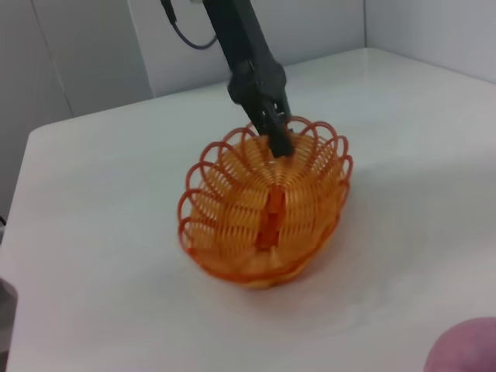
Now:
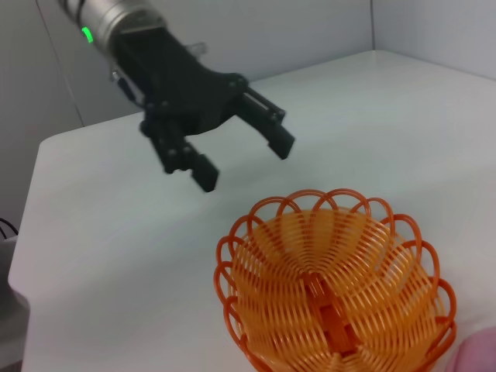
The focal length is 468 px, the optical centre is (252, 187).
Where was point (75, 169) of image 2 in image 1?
[65, 160]
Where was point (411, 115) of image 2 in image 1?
[400, 113]
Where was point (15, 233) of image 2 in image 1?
[3, 224]
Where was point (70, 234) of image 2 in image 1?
[59, 224]
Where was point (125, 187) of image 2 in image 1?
[115, 178]
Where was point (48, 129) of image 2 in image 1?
[38, 120]
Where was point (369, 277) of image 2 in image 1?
moved
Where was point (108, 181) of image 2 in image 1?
[98, 173]
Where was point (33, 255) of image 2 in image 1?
[22, 244]
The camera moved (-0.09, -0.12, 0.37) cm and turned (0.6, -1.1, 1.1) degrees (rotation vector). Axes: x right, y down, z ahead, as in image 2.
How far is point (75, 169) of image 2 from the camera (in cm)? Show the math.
Match in image 1: (65, 160)
Lens distortion: small
Corrected for the turn = (65, 160) rotated by (-0.6, 1.1, -1.1) degrees = (75, 169)
Parallax in x = 75 - 75 = 0 px, too small to triangulate
Estimated depth ≈ 61.0 cm
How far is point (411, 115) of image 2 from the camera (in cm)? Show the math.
Match in image 1: (400, 113)
Lens distortion: small
Corrected for the turn = (400, 113) rotated by (-0.6, 1.1, -1.1) degrees = (408, 115)
Parallax in x = 408 - 411 = -3 px, too small to triangulate
Estimated depth ≈ 56.5 cm
